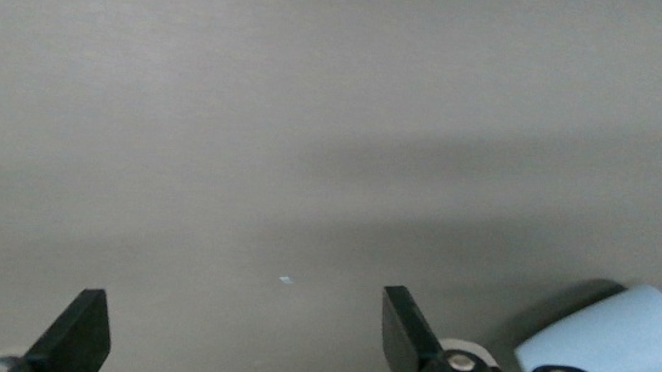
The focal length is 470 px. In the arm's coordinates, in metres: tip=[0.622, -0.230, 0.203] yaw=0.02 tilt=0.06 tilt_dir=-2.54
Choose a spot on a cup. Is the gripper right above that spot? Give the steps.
Cup: at (600, 349)
Where the gripper would land: (276, 187)
Gap right in the image ≈ 0.226 m
Gap up in the image ≈ -0.107 m
Image right, in the arm's axes = (cos(yaw), sin(yaw)) = (cos(0.02), sin(0.02)) = (1.000, 0.020)
Image up, in the arm's axes = (-sin(yaw), cos(yaw)) = (-0.020, 1.000)
Move = gap right × image right + gap up × image up = 0.226 × (1.000, 0.020) + (-0.107) × (-0.020, 1.000) = (0.228, -0.102) m
Target = tip + move = (0.622, -0.230) + (0.228, -0.102) = (0.850, -0.332) m
Length of the move = √(0.228² + (-0.102)²) = 0.250 m
Lined up (within 0.02 m)? 0.250 ≥ 0.02, so no
